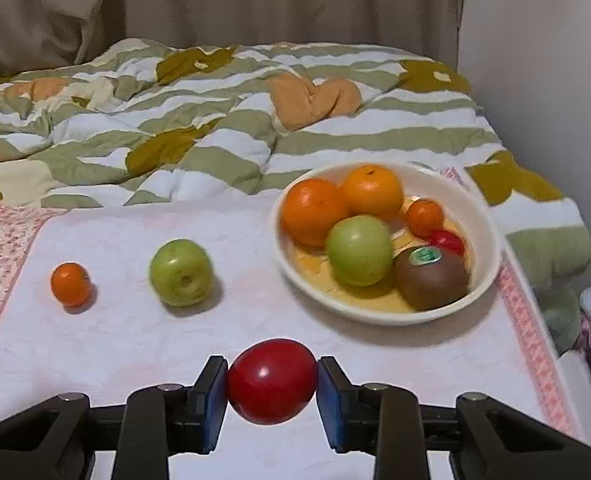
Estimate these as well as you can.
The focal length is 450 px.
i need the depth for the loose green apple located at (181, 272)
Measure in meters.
From the lens, the loose green apple located at (181, 272) is about 0.335 m away.

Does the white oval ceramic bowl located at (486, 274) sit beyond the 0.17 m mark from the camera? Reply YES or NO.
YES.

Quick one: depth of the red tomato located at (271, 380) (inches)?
The red tomato located at (271, 380) lies at roughly 5.0 in from the camera.

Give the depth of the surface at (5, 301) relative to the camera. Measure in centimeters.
The surface at (5, 301) lies at roughly 36.0 cm from the camera.

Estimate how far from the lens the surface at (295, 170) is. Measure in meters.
The z-distance from the camera to the surface at (295, 170) is 0.833 m.

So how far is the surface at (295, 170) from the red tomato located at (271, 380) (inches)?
The red tomato located at (271, 380) lies at a distance from the surface at (295, 170) of about 28.6 in.

